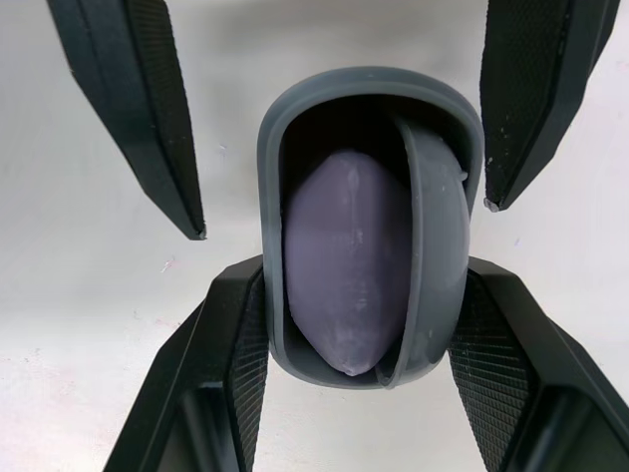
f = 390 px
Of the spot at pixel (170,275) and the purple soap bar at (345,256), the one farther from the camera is the spot at pixel (170,275).
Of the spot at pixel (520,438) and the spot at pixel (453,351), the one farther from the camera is the spot at pixel (453,351).
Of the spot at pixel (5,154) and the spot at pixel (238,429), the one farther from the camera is the spot at pixel (5,154).
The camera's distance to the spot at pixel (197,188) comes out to 76 millimetres.
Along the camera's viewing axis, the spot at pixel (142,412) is 58 millimetres out.
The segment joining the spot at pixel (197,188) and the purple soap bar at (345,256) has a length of 33 millimetres.
